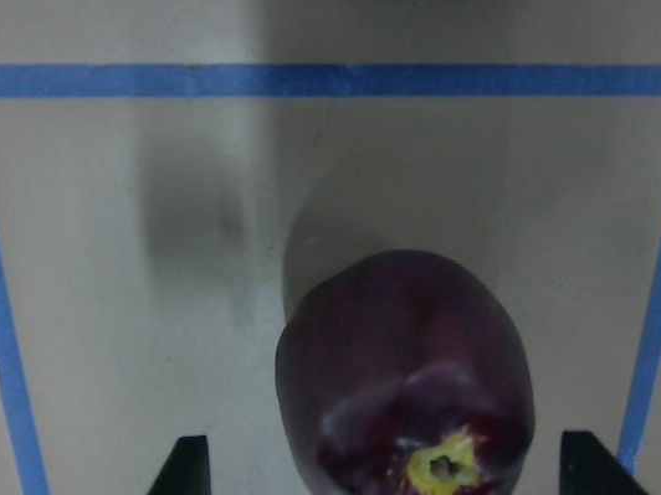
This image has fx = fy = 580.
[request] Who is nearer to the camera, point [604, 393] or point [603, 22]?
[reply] point [603, 22]
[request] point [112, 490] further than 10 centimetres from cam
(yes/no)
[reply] yes
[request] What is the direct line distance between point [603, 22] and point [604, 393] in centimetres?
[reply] about 13.9 centimetres
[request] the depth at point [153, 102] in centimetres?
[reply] about 17.3 centimetres
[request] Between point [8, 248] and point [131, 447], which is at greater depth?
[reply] point [131, 447]
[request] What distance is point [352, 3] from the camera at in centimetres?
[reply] about 16.7 centimetres
